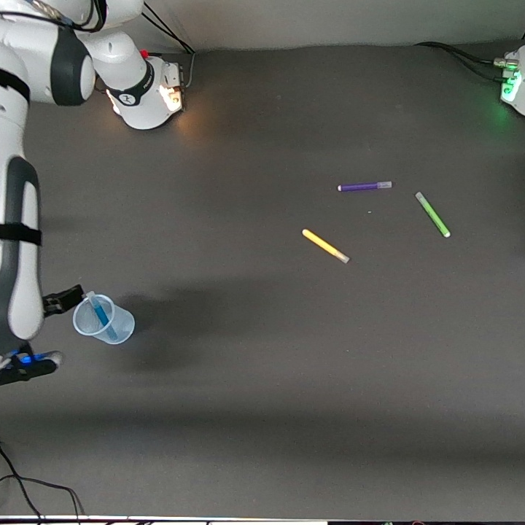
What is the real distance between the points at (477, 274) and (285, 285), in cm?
44.2
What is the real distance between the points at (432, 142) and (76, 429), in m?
1.06
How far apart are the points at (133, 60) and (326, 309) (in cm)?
72.6
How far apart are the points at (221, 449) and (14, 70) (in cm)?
75.7
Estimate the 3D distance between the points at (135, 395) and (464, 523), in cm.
71.9
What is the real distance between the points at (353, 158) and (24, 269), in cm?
79.2
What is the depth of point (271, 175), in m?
1.21
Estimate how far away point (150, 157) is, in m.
1.24
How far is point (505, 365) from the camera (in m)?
1.01
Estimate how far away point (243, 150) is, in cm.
123.1
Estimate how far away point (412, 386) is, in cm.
101.3
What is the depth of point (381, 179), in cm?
118.7
